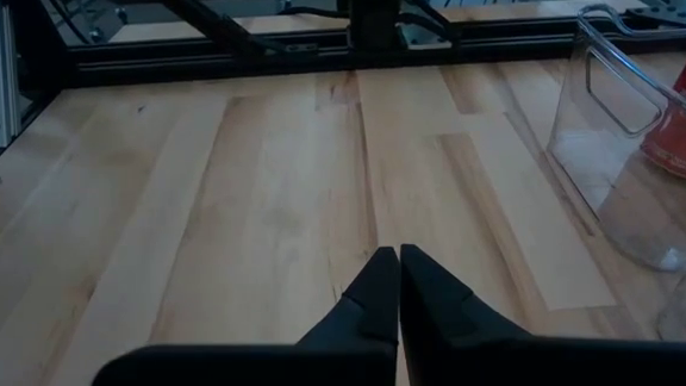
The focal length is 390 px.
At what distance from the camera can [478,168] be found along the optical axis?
12.27 inches

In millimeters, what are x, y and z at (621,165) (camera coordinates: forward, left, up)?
(305, -225, 23)

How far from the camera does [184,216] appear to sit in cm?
29.2

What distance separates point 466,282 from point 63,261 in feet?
0.886

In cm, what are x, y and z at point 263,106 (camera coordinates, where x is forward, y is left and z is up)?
(39.7, 8.1, 8.8)

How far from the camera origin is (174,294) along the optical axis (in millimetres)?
243

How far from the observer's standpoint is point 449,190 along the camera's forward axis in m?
0.295

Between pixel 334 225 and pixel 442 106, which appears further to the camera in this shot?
pixel 442 106

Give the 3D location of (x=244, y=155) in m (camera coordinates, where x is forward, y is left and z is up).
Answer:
(0.340, 0.086, 0.033)

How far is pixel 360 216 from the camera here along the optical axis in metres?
0.281

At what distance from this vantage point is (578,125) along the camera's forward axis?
34.5cm

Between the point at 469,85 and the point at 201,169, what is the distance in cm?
28.2

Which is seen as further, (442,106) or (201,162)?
(442,106)

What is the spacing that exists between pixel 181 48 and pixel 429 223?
37.4cm

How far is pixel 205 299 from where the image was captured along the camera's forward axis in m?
0.239

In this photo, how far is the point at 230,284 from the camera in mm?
247

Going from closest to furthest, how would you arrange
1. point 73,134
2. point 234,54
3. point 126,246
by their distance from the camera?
point 126,246 < point 73,134 < point 234,54

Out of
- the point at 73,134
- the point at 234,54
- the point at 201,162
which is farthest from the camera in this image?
the point at 234,54

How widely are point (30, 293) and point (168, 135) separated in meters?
0.173

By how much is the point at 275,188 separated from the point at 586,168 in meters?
0.249

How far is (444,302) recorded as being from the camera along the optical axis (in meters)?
0.070

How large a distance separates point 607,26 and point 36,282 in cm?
62.8

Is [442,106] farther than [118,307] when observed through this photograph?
Yes
